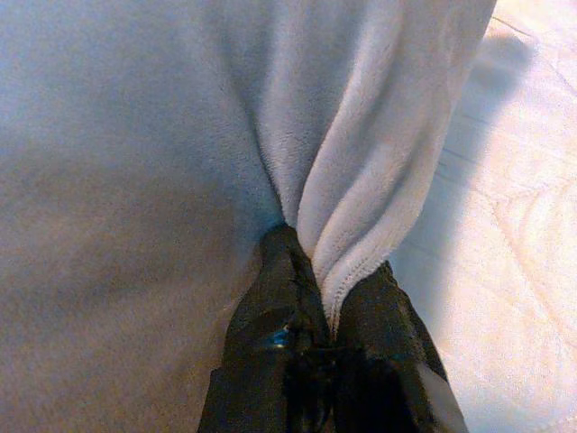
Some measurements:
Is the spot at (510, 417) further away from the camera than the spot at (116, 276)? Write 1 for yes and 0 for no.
1

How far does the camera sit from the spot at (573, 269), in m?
0.163

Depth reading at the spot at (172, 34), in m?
0.075

